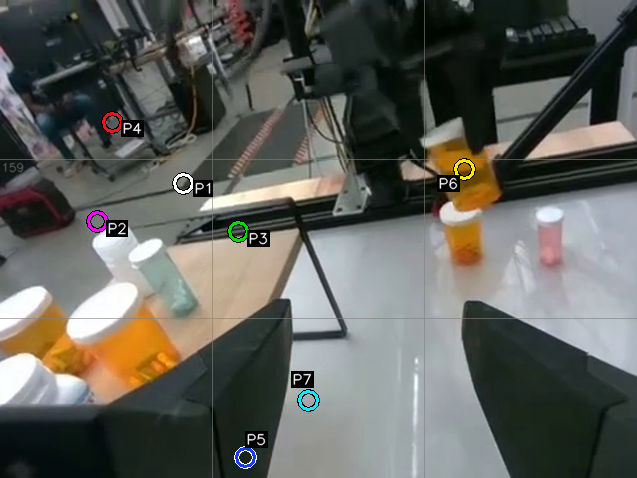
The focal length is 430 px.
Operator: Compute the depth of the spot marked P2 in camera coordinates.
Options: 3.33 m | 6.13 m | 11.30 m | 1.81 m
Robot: 3.33 m
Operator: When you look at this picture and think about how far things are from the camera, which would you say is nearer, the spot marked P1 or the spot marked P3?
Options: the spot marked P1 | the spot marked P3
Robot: the spot marked P3
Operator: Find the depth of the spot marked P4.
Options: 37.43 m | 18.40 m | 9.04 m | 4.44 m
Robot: 4.44 m
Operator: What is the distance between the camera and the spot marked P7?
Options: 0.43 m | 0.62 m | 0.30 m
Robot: 0.43 m
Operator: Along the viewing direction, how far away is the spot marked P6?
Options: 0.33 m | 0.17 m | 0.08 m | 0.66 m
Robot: 0.33 m
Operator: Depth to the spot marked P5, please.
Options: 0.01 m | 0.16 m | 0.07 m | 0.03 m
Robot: 0.07 m
